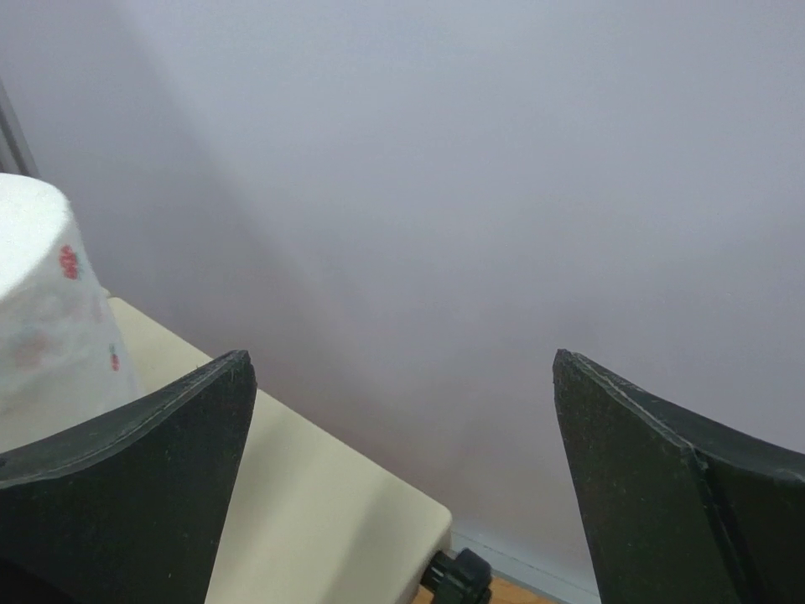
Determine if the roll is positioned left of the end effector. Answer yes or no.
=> yes
